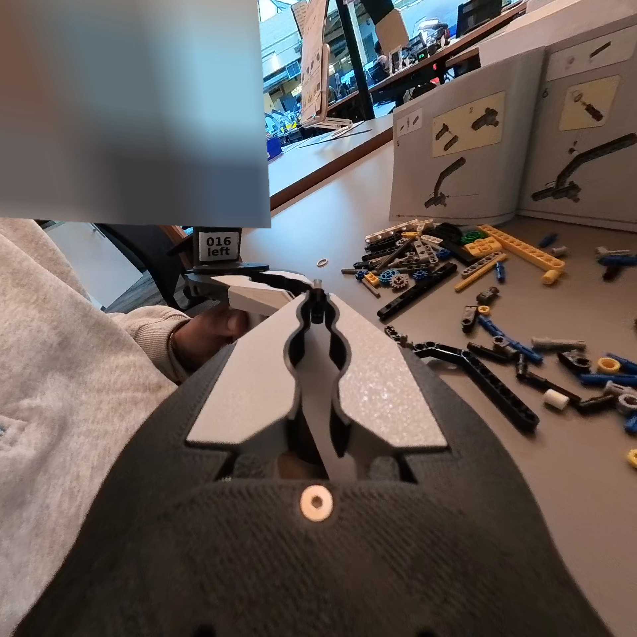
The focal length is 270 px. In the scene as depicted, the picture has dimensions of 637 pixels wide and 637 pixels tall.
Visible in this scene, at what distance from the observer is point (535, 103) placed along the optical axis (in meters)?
0.225

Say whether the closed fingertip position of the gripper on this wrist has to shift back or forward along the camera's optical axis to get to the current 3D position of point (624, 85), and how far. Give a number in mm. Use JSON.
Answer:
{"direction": "forward", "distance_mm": 25}

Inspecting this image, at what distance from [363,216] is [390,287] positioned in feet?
0.729

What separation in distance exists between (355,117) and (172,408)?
5086mm

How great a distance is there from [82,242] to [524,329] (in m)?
5.071

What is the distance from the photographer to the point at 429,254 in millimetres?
284

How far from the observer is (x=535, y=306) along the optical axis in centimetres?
18.8

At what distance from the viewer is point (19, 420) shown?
14.7 cm

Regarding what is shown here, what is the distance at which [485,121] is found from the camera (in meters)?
0.237

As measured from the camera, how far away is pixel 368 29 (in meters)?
4.593

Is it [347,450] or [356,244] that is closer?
[347,450]

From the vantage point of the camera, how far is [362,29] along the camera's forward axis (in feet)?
15.362

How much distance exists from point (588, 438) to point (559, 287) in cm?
11.2

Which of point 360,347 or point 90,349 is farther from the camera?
point 90,349

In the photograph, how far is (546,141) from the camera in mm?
227

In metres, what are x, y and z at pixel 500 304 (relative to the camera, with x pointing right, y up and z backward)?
(0.137, 0.011, -0.202)

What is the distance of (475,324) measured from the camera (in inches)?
7.78

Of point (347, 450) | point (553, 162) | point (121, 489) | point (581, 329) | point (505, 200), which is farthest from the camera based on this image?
point (505, 200)

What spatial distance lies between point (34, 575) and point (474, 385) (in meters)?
0.233

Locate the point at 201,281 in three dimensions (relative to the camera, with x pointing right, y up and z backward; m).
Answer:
(-0.089, 0.028, -0.202)

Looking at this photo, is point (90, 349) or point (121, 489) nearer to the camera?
point (121, 489)

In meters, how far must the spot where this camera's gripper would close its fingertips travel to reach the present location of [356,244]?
0.252

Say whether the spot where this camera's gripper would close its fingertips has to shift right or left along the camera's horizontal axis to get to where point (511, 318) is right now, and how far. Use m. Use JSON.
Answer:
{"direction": "right", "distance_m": 0.137}

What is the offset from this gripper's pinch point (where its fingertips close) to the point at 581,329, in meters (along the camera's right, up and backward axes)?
(0.160, -0.021, -0.010)

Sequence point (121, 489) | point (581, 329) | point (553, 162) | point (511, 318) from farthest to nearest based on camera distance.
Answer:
1. point (553, 162)
2. point (511, 318)
3. point (581, 329)
4. point (121, 489)

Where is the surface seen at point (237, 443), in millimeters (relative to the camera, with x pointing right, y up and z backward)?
(-19, -30, -64)

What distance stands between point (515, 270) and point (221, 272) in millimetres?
249
